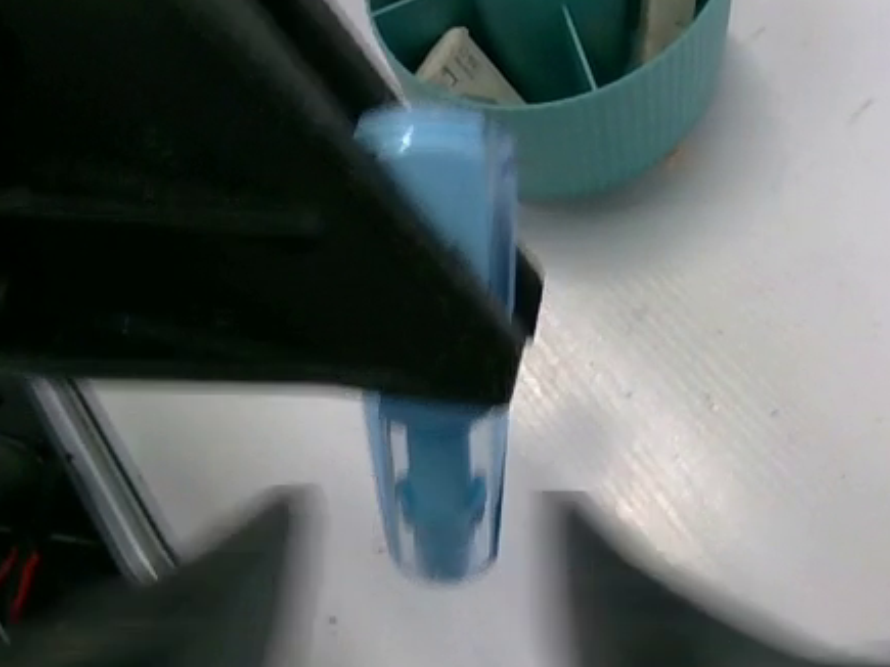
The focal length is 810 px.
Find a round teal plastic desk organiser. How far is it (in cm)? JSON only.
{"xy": [555, 21], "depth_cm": 31.2}
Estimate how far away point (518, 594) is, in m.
0.346
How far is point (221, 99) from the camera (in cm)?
10.0
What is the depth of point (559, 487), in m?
0.353
